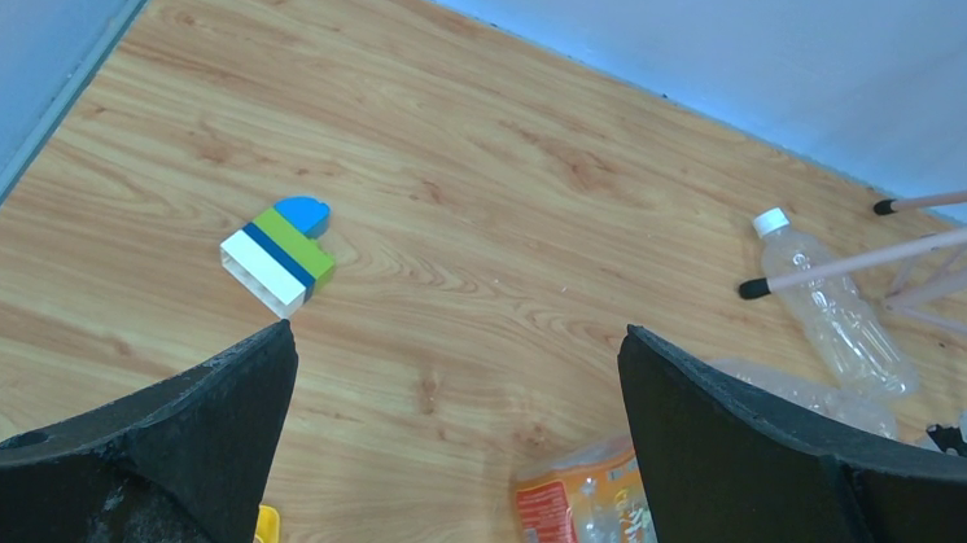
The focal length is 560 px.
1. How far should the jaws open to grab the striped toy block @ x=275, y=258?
That'd be about 8.2 cm.
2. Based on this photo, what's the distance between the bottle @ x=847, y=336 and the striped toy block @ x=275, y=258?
They're about 52.1 cm apart.
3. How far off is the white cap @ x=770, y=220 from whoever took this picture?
I'd say 57.2 cm.
